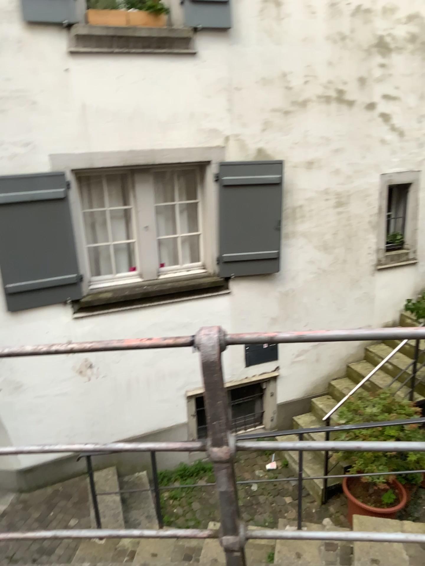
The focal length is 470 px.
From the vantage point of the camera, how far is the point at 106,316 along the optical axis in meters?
4.67

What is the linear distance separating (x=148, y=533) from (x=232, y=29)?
436 cm

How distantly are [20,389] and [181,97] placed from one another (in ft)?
10.4

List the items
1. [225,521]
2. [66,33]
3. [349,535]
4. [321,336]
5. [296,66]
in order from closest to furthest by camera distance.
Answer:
[321,336] < [225,521] < [349,535] < [66,33] < [296,66]

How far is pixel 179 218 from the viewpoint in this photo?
4.90 meters

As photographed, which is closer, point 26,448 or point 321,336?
point 321,336

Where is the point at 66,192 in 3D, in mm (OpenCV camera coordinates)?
(-1324, -802, 4230)

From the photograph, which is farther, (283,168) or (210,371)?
(283,168)

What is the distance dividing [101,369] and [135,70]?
2827 millimetres

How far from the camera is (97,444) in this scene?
1338 mm

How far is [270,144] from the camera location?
486 cm

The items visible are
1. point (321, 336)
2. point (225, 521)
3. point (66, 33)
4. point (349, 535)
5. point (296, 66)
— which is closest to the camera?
point (321, 336)

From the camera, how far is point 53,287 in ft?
14.3

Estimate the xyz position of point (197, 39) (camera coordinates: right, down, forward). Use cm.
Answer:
(-15, -222, 432)

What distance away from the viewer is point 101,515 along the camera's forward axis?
4301mm

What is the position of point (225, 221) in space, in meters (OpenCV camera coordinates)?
(0.13, -0.62, 4.84)

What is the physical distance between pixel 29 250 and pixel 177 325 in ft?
5.42

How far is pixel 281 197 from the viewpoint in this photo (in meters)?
5.00

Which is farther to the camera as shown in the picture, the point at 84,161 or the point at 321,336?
the point at 84,161

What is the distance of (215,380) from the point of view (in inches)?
46.7

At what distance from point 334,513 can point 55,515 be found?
260cm

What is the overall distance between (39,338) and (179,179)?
6.83 feet

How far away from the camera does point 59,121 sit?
4062 mm
